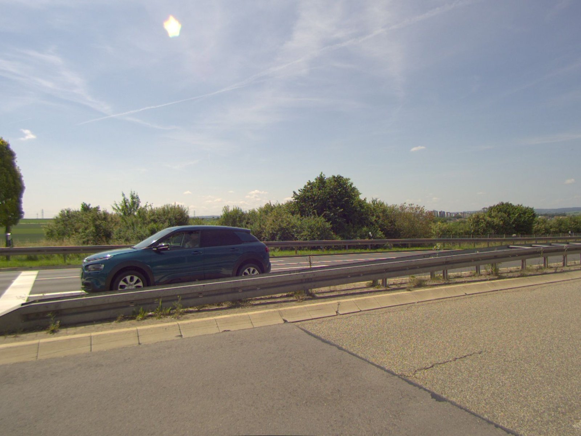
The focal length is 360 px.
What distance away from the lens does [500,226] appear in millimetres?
54916

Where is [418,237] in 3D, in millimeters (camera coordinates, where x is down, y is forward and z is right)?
(1372, 27077, 9506)

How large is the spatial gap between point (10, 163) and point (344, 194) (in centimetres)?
2119

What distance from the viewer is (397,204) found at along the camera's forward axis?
31971mm

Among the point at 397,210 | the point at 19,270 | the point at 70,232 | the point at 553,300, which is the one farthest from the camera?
the point at 397,210

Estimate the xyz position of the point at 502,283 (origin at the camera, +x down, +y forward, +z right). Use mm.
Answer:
(1490, 8673, 5016)

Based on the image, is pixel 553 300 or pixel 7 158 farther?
pixel 7 158

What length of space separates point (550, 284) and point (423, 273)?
3050mm

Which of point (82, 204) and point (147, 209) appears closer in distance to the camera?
point (147, 209)

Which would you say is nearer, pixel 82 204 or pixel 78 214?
pixel 78 214

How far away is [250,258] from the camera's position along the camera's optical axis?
8506mm

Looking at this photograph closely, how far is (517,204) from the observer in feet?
181

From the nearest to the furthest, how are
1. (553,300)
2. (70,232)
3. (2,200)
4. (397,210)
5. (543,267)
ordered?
(553,300)
(543,267)
(2,200)
(70,232)
(397,210)

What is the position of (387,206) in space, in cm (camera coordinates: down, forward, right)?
(-98, 3076, 819)

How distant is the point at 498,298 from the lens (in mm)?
7056

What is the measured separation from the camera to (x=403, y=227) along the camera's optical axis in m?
29.2

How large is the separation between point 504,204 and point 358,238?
140 feet

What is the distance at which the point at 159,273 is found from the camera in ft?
23.3

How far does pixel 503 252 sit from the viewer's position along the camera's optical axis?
32.7 feet

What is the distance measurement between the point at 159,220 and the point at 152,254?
18929 millimetres

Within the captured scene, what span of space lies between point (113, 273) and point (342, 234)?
20.5 meters

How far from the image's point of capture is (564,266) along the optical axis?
1152 cm

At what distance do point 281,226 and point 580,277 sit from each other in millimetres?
17331
